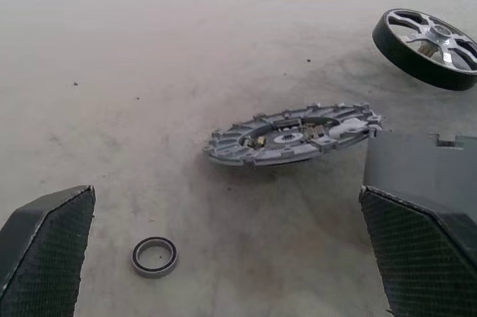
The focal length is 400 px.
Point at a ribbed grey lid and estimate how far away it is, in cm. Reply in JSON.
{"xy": [291, 134], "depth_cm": 20.8}
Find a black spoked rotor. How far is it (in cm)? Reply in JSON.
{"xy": [429, 47], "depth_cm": 26.8}
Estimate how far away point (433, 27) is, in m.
0.276
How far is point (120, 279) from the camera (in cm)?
16.0
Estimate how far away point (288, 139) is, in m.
0.205
